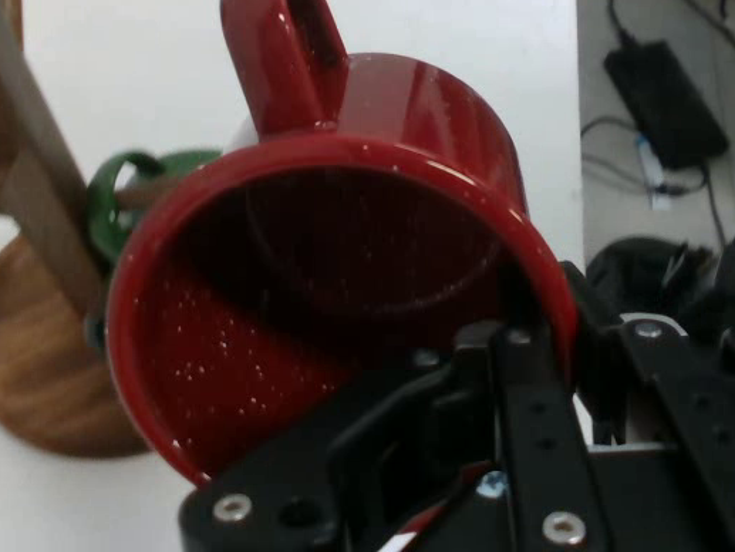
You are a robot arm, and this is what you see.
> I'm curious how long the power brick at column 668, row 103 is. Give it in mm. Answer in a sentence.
The longest side of the power brick at column 668, row 103 is approximately 196 mm.
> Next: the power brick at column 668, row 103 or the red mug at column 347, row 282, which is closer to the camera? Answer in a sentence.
Of the power brick at column 668, row 103 and the red mug at column 347, row 282, the lower depth value goes to the red mug.
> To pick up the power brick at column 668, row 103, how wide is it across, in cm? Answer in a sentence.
A grasp on the power brick at column 668, row 103 requires a jaw opening of about 9.6 cm.
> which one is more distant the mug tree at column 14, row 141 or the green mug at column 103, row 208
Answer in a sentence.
Of the mug tree at column 14, row 141 and the green mug at column 103, row 208, the one sitting further away is the green mug.
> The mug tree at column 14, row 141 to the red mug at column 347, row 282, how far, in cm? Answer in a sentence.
The 3D distance between the mug tree at column 14, row 141 and the red mug at column 347, row 282 comes to 11.7 cm.
